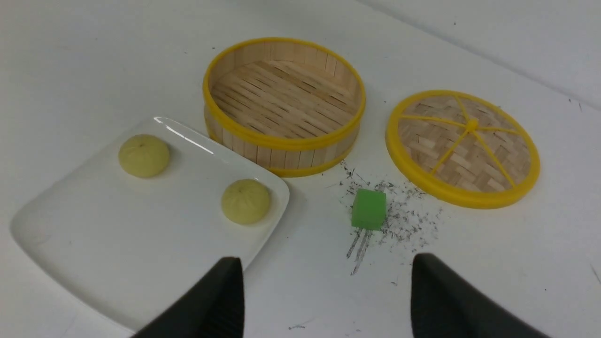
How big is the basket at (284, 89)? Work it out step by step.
Real size ≈ 22.4 cm
Opposite edges: (209, 65), (355, 138)
Apparent size = √((355 - 209)² + (138 - 65)²) = 163 px
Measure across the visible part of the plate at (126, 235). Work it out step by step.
Real size ≈ 23.9 cm
Opposite edges: (64, 287), (243, 158)
Apparent size = √((243 - 64)² + (287 - 158)²) = 221 px
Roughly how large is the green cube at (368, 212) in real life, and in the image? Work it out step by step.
Real size ≈ 4.8 cm
Opposite edges: (366, 229), (372, 190)
Apparent size = √((372 - 366)² + (229 - 190)²) = 39 px
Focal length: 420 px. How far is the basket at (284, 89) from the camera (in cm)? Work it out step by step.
Depth = focal length · real size / apparent size = 420 · 22.4 / 163 = 57.7 cm
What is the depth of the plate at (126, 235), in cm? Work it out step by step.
Depth = focal length · real size / apparent size = 420 · 23.9 / 221 = 45.4 cm
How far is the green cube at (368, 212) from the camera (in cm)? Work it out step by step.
Depth = focal length · real size / apparent size = 420 · 4.8 / 39 = 51.7 cm
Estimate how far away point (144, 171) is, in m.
0.51
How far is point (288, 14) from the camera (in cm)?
81.2
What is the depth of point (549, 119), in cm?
69.8
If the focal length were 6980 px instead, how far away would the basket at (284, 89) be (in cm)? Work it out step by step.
Depth = focal length · real size / apparent size = 6980 · 22.4 / 163 = 959.2 cm
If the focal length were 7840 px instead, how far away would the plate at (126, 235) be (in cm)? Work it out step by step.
Depth = focal length · real size / apparent size = 7840 · 23.9 / 221 = 847.9 cm
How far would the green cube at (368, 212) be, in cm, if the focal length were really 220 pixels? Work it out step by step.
Depth = focal length · real size / apparent size = 220 · 4.8 / 39 = 27.1 cm
